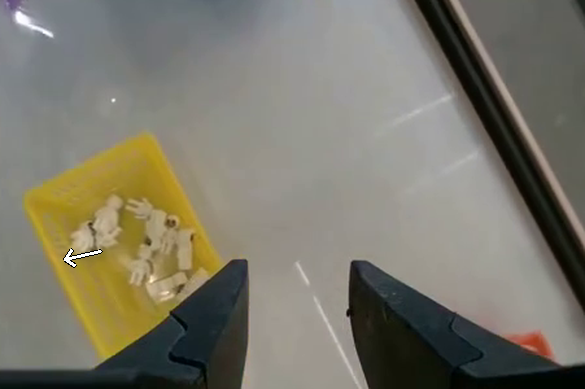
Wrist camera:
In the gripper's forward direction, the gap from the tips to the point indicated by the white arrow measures 20.3 cm.
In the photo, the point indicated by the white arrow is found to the left of the gripper.
